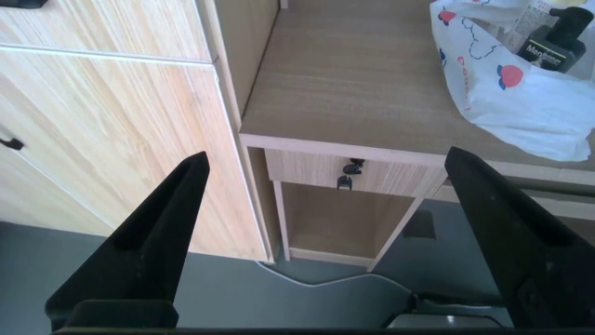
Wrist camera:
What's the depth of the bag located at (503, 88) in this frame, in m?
0.368 metres

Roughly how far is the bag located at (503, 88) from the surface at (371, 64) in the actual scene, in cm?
21.0 centimetres

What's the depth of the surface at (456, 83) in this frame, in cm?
42.7 centimetres

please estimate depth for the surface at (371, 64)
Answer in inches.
20.4 inches

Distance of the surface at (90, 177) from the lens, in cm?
63.2 centimetres

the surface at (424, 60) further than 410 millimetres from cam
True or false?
true

